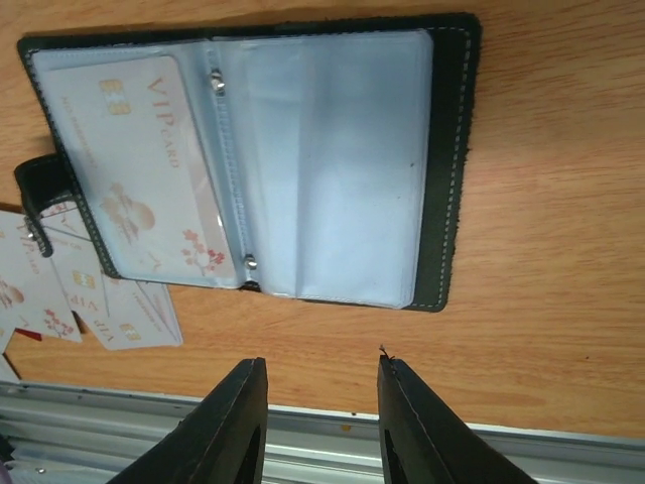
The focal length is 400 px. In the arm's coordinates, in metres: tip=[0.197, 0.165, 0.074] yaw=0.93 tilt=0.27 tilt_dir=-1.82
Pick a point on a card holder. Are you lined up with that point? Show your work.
Card holder: at (316, 189)
Where the gripper would land: (363, 250)
Gap right in the picture: about -0.017 m
Gap up in the picture: about 0.023 m
Picture right, in the arm's axes = (cos(yaw), sin(yaw)) = (cos(0.93), sin(0.93)) = (0.598, 0.802)
Picture up, in the arm's axes = (-sin(yaw), cos(yaw)) = (-0.802, 0.598)
Move = gap right * picture right + gap up * picture up = -0.017 * (0.598, 0.802) + 0.023 * (-0.802, 0.598) = (-0.029, 0.000) m
Target = tip + move = (0.197, 0.165) + (-0.029, 0.000) = (0.168, 0.165) m
Distance to move = sqrt((-0.029)^2 + 0.000^2) = 0.029 m
Lined up (within 0.02 m)? 0.029 >= 0.02, so no
